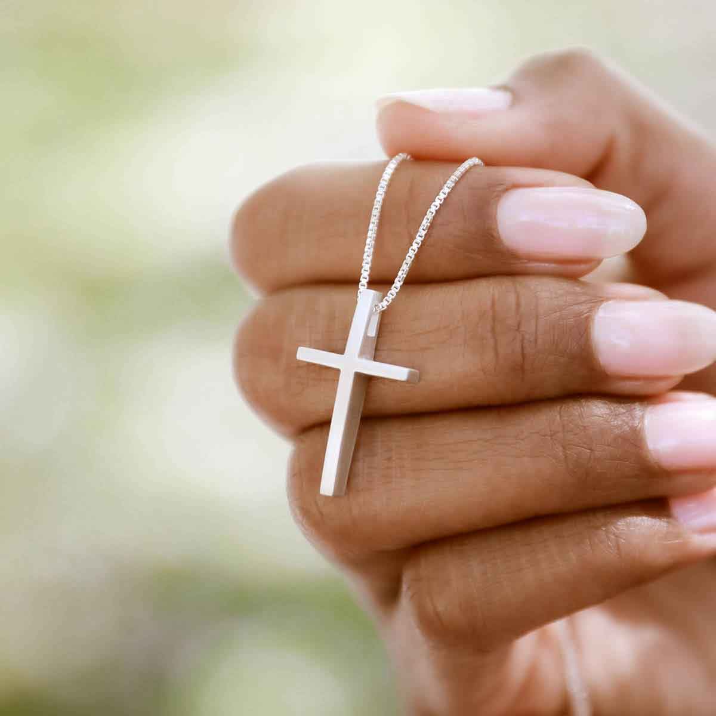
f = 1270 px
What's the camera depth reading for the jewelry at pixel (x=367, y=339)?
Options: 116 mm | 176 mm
176 mm
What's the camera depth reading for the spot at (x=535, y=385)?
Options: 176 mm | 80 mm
176 mm
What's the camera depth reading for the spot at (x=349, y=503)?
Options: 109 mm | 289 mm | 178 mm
178 mm
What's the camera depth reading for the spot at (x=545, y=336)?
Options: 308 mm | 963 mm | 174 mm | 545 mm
174 mm
